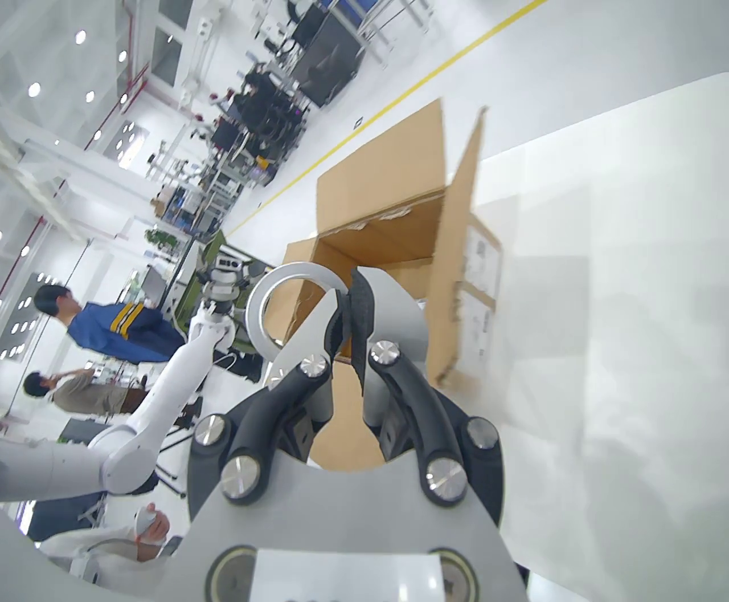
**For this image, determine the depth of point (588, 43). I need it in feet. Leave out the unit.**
4

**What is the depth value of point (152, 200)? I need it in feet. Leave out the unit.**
16

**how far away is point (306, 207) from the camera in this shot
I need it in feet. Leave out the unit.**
10

